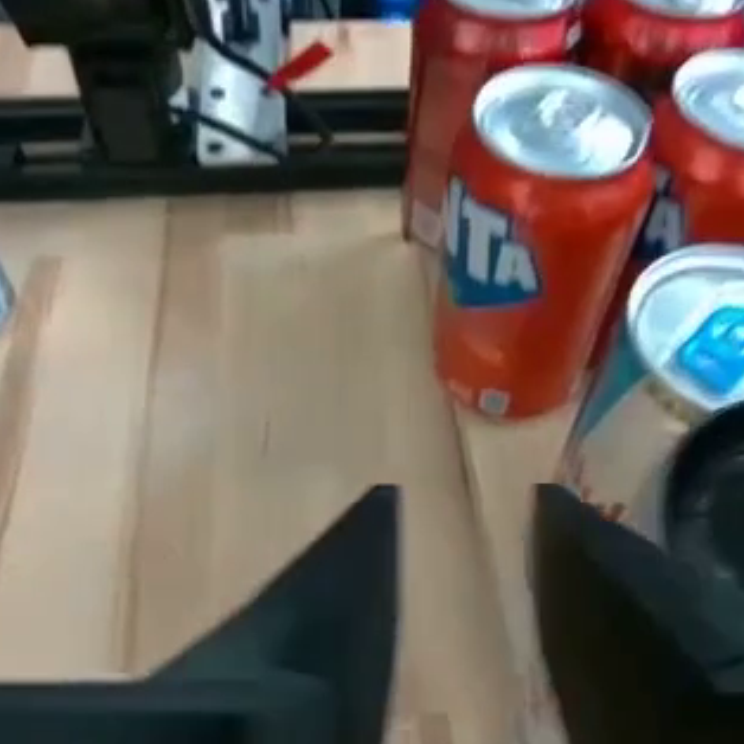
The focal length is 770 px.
With fingers that open to 30 millimetres, is the red can located at (548, 186) too wide for the gripper to close around it? Format: JSON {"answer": true}
Should the red can located at (548, 186) be slid right or left to be centred horizontally, assuming the camera doesn't move? Format: JSON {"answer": "left"}
